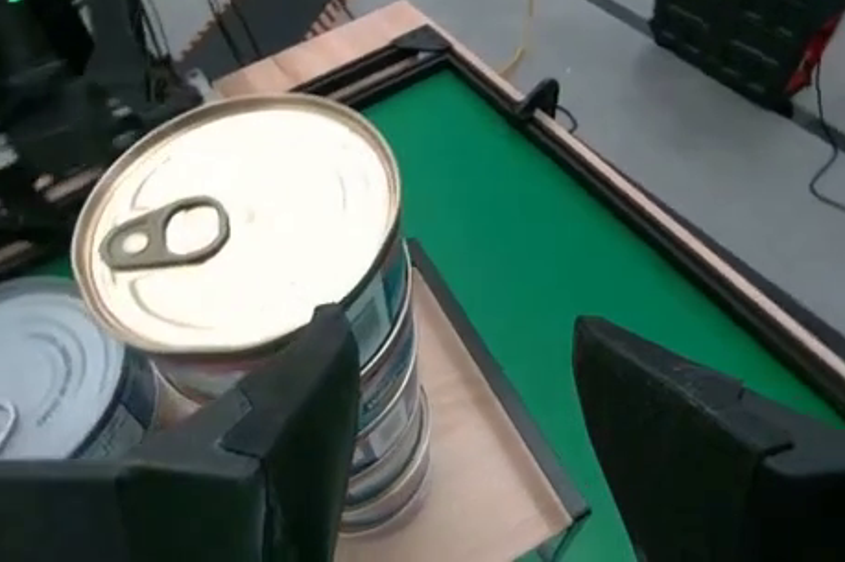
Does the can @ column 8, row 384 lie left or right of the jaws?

Left

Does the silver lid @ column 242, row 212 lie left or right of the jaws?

Left

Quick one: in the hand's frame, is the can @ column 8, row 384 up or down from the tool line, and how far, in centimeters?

6.1 centimetres down

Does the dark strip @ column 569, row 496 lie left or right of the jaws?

Right

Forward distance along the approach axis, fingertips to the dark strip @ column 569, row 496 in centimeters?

About 14.6 centimetres

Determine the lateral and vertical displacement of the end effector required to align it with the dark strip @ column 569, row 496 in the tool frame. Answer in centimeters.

6.8 centimetres to the right, then 18.1 centimetres down

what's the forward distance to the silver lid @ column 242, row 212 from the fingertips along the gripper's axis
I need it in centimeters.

About 5.7 centimetres

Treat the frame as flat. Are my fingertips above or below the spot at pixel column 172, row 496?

Above

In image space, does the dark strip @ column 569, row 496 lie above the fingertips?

No

